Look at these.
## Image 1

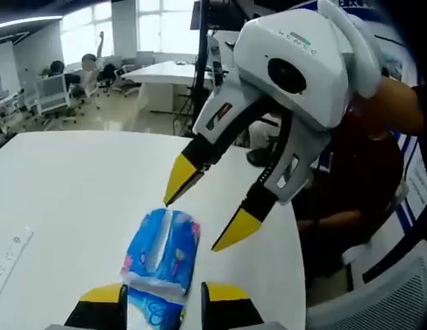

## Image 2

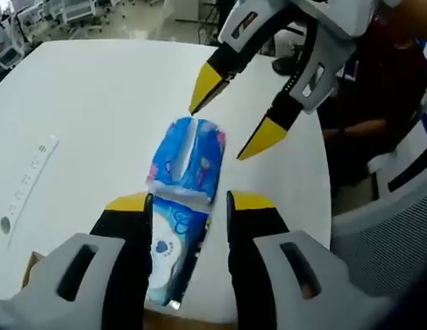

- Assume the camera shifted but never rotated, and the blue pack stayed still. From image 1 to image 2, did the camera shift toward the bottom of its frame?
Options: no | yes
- yes
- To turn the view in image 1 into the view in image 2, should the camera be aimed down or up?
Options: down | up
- down
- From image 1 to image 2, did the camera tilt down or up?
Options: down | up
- down
